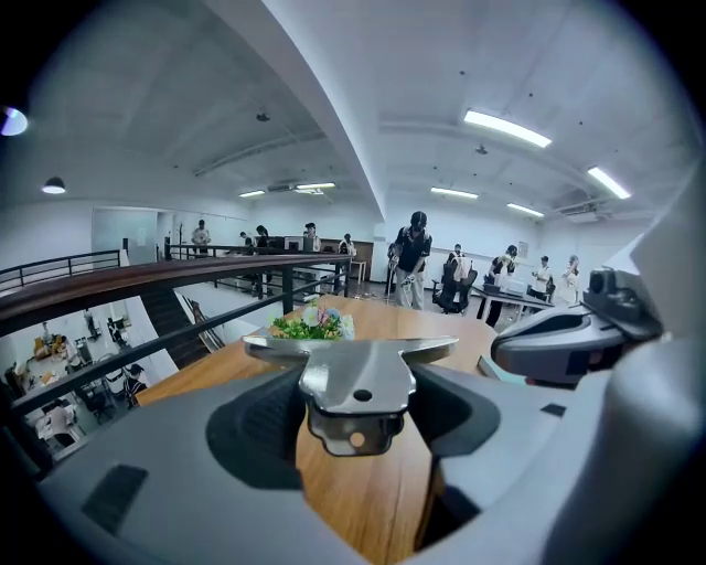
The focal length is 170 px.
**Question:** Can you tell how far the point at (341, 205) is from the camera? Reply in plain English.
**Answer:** Roughly 15.8 feet from the viewpoint.

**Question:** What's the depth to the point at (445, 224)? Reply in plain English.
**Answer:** Roughly 14.3 feet from the viewpoint.

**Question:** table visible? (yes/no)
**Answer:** yes

